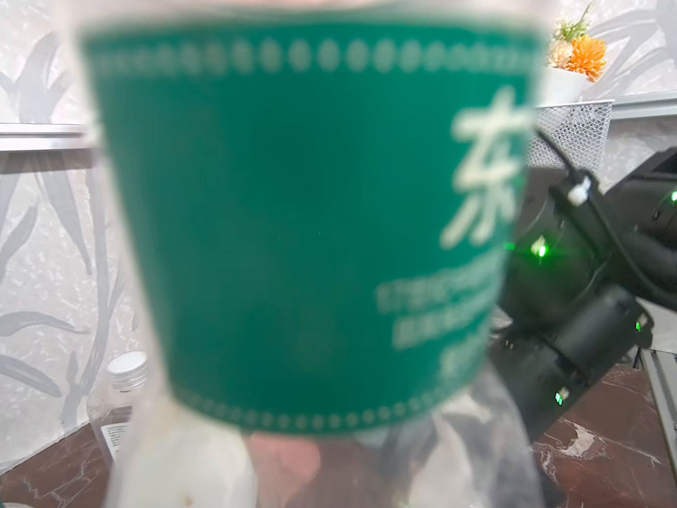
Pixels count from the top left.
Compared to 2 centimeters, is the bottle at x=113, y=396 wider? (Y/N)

Y

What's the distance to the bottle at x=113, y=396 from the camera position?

34.6 centimeters

